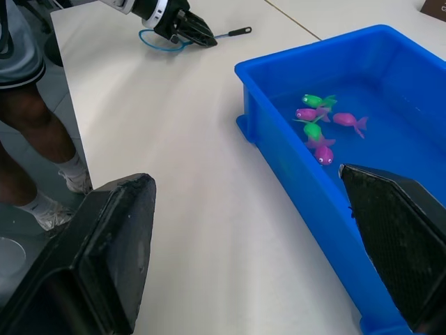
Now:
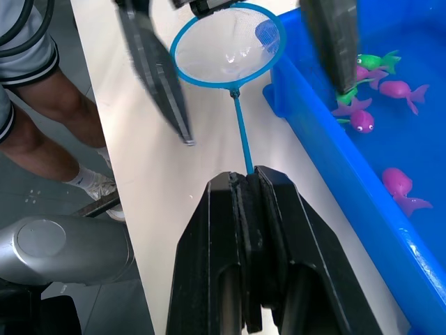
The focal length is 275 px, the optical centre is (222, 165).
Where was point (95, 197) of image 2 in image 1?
[48, 226]
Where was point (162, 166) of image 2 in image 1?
hidden
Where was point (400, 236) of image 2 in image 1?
[351, 232]
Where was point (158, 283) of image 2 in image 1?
hidden
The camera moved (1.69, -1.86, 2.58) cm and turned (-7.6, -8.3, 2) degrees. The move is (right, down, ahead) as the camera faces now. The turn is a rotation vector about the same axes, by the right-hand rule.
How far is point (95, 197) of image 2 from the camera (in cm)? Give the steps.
In image 1: (48, 226)
Lens distortion: small
With the camera's turn undone = (48, 226) rotated by (7.6, 8.3, -2) degrees = (104, 190)
Parallax in x = 104 − 95 = 9 px, too small to triangulate
Depth ≈ 105.5 cm
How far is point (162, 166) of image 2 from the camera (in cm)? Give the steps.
In image 1: hidden, so can't triangulate
Depth ≈ 27.1 cm
